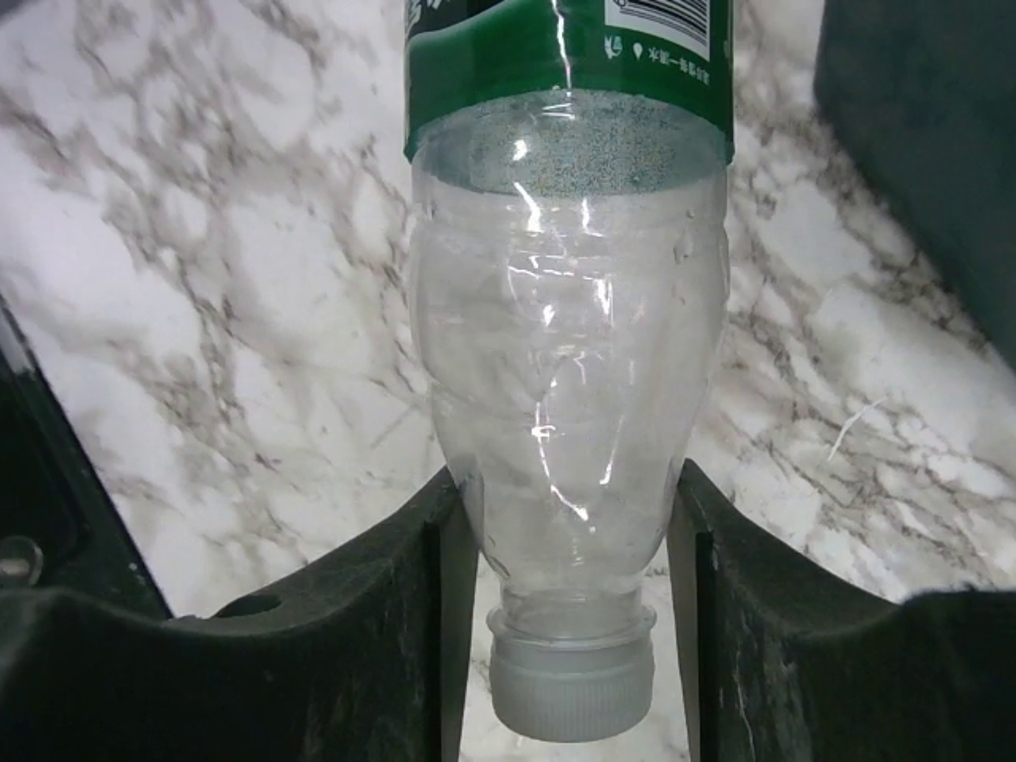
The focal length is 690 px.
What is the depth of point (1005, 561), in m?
0.293
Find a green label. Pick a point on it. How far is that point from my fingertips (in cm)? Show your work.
Where the fingertips would meet: pixel (573, 470), depth ≈ 14.9 cm
Green label: pixel (494, 48), depth ≈ 10.7 cm
Forward = object depth - fingertip depth = 10.7 - 14.9 = -4.2 cm
Right of the fingertips ≈ -1.0 cm
Down from the fingertips ≈ -7.1 cm
Total distance = √(forward² + right² + down²) = √((-4.2)² + (-1.0)² + (-7.1)²) = 8.3 cm
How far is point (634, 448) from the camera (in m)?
0.117
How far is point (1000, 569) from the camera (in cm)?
29.3
